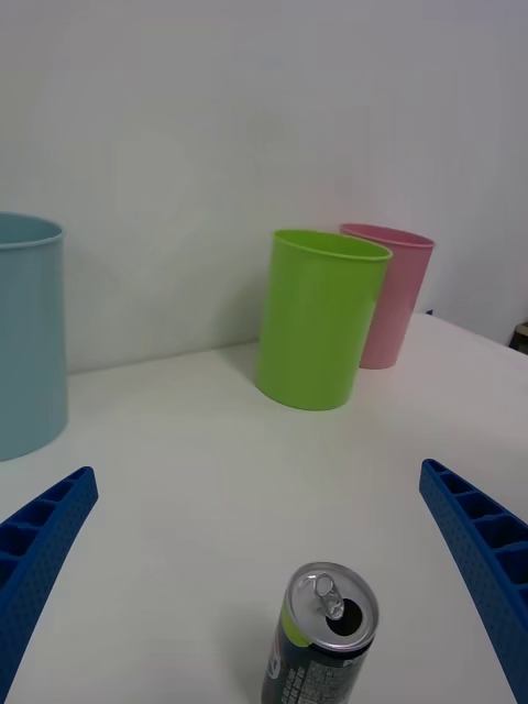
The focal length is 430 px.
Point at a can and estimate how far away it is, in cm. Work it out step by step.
Position in the image: (320, 644)
Opposite edges: (276, 627), (367, 651)
Size in the image = sqrt((367 - 276)^2 + (651 - 627)^2) = 94 px
True size: about 5.2 cm
Depth = focal length * true size / size in the image = 430 * 5.2 / 94 = 23.8 cm
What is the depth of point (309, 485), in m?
0.474
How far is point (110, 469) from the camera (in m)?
0.457
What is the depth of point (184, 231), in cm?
62.7
